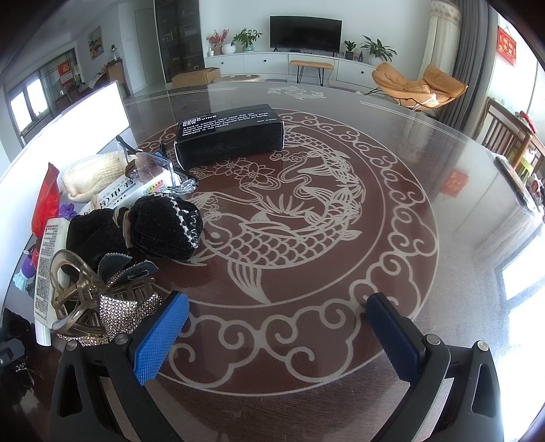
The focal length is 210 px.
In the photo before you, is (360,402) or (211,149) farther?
(211,149)

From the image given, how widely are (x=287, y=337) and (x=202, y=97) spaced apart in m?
0.429

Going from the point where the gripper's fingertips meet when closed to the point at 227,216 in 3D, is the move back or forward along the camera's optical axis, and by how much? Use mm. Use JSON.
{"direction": "forward", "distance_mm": 20}

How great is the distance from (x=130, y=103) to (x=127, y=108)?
0.199 feet

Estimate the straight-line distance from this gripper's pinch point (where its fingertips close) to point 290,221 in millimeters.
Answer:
49

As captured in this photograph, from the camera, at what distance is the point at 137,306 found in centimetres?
8.6

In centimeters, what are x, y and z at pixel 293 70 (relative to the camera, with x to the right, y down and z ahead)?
(21.5, -194.0, 193.8)

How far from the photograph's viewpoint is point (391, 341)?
75mm

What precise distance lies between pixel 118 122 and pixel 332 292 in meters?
0.411

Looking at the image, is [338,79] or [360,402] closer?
[360,402]

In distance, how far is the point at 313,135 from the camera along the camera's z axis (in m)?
0.222

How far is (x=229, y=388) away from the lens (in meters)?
0.084

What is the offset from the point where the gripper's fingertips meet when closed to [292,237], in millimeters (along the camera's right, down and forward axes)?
(10, -34, 9)

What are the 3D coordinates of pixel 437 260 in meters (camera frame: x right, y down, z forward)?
(0.123, 0.020, 0.125)

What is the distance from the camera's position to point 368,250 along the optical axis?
0.132 m

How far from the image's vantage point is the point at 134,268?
93 millimetres

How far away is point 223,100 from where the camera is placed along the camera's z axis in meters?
0.311

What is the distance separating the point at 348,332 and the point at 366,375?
0.092 ft

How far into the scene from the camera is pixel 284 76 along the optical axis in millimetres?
2043

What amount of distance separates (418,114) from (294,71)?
7.616ft

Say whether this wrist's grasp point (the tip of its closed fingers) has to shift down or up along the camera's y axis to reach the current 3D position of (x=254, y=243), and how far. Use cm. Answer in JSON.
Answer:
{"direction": "up", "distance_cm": 3.0}

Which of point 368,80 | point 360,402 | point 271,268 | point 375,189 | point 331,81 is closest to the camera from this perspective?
point 360,402

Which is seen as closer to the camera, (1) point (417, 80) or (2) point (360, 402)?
(2) point (360, 402)

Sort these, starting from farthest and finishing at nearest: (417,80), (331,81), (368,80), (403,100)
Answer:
(331,81), (368,80), (417,80), (403,100)

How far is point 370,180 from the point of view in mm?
175

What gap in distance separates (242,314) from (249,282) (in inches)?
0.79

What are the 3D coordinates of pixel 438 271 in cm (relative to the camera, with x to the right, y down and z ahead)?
(12.0, 2.8, 11.9)
